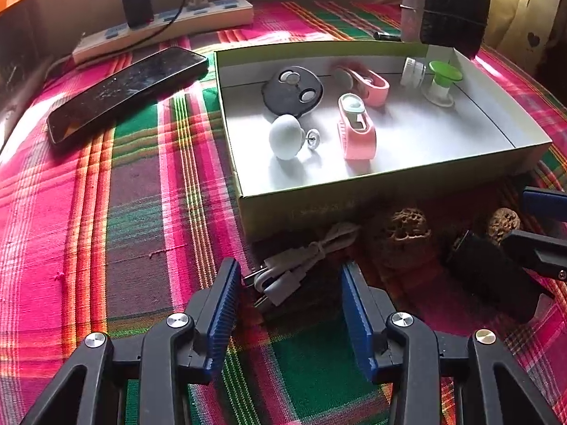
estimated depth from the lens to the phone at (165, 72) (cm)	23
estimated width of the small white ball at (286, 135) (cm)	2
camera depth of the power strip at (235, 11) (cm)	32
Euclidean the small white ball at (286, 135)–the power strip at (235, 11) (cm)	27
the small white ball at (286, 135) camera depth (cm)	15
